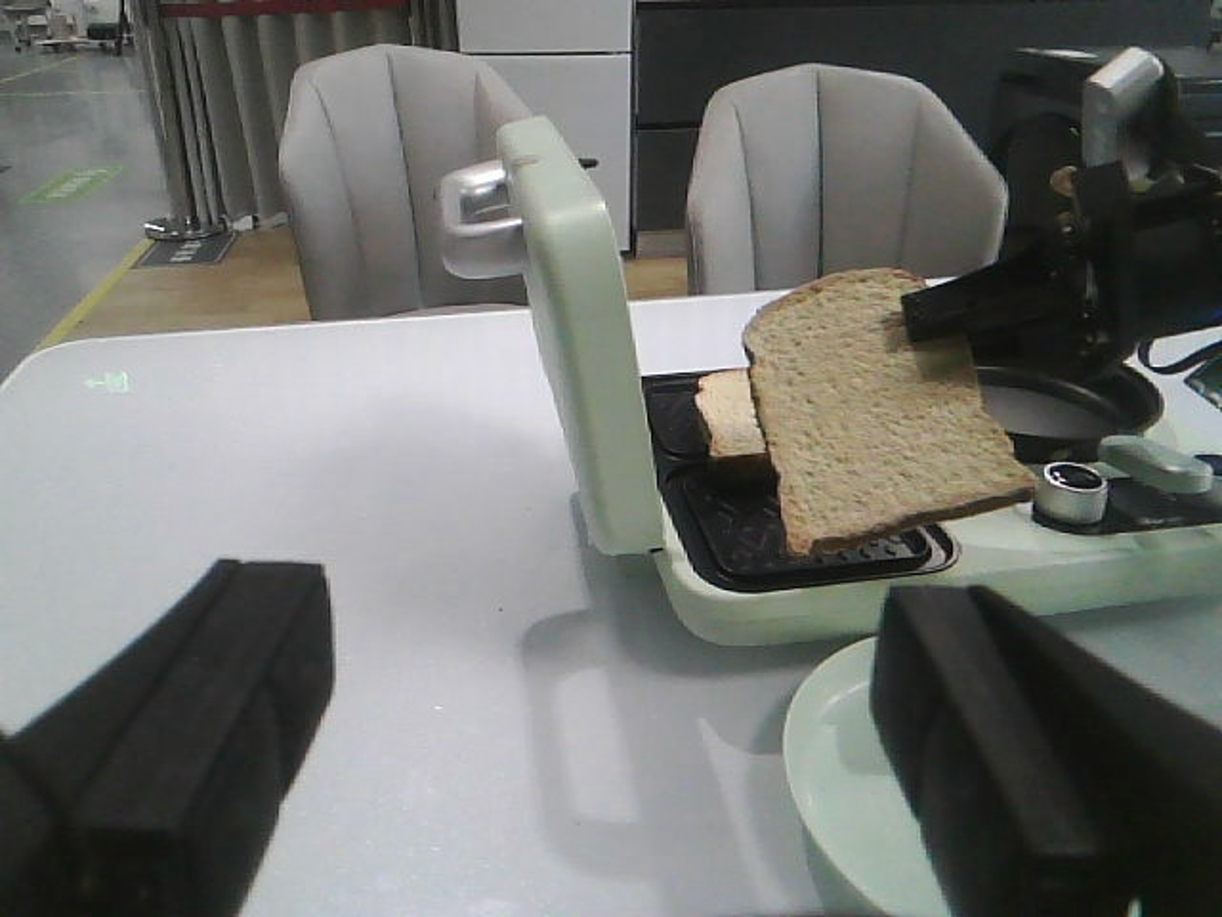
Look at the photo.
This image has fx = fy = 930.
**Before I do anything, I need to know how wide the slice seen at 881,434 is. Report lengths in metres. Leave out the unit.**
0.095

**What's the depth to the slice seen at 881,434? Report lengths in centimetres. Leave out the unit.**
41.3

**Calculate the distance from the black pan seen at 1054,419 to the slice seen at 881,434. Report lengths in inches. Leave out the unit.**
9.9

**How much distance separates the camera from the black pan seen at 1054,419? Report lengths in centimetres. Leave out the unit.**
60.2

